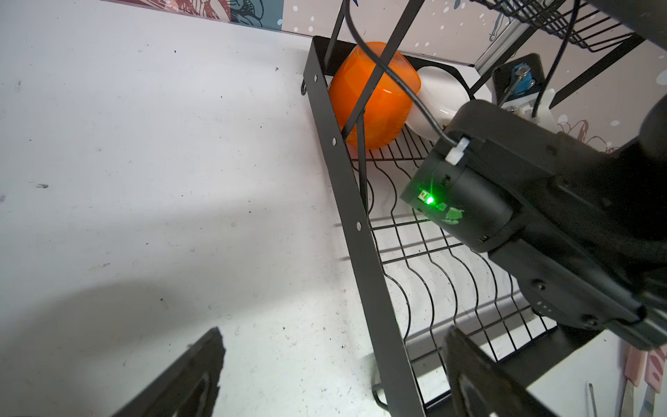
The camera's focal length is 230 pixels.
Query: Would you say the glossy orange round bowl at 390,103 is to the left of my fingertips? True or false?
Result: false
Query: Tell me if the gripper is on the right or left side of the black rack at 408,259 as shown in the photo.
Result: left
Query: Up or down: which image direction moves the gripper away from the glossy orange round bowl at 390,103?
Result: down
